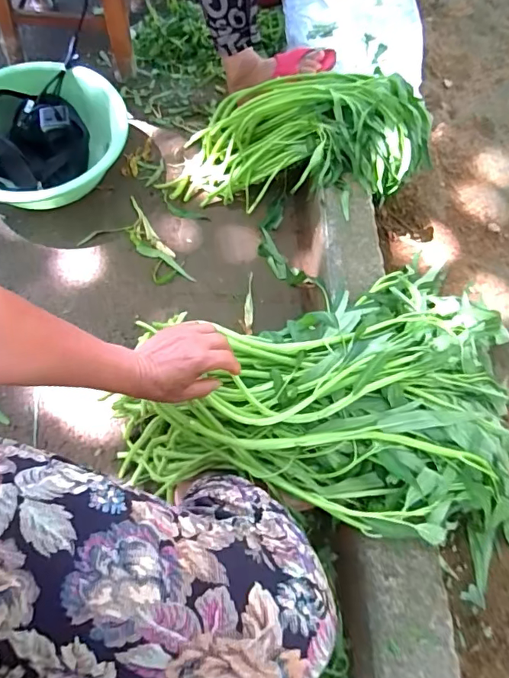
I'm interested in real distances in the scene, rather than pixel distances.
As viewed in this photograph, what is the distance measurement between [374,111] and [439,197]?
274 millimetres

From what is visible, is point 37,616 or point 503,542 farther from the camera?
point 503,542

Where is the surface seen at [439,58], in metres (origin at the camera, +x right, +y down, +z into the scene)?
(0.439, -0.670, 1.104)

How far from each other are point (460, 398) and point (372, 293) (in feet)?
0.610

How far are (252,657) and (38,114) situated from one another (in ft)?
2.856

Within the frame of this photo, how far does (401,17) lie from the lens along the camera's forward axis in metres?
1.114

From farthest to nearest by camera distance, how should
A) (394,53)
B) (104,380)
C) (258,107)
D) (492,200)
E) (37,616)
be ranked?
(394,53)
(492,200)
(258,107)
(104,380)
(37,616)

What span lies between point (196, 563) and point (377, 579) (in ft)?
1.210

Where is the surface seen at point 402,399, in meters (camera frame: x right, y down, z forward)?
(0.180, 0.070, 0.626)

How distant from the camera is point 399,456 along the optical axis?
1.987ft

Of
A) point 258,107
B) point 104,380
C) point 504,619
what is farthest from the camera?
point 258,107

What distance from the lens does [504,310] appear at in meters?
0.892

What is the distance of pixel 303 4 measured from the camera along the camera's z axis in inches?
38.98

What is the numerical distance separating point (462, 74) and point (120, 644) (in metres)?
1.265

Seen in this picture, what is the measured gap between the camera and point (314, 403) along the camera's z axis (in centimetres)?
62.1

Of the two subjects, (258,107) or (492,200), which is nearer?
(258,107)

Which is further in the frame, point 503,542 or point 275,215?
point 275,215

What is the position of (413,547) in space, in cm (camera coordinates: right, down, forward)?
(18.8, 24.5, 63.7)

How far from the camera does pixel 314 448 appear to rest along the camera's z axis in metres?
0.613

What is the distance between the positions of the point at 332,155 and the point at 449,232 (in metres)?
0.288

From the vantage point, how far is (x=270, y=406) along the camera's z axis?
24.11 inches

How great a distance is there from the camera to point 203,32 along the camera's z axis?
3.448 ft

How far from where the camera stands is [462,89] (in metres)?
1.081
